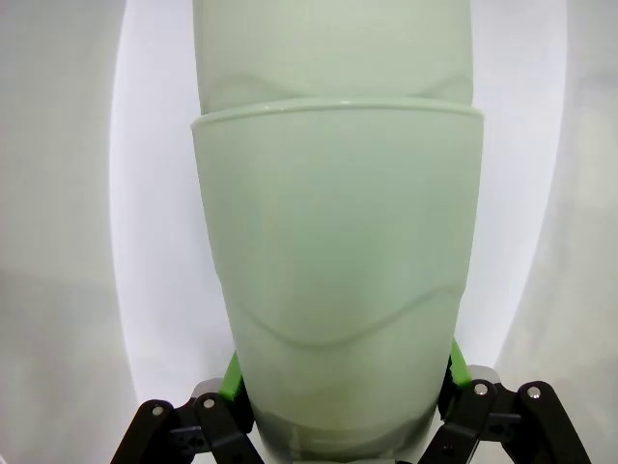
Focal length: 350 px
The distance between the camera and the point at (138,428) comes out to 7.9 cm.
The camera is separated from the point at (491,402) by 8.4 cm.
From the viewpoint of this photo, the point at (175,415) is 9.0 cm away.
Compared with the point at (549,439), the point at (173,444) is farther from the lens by 2.3 cm.
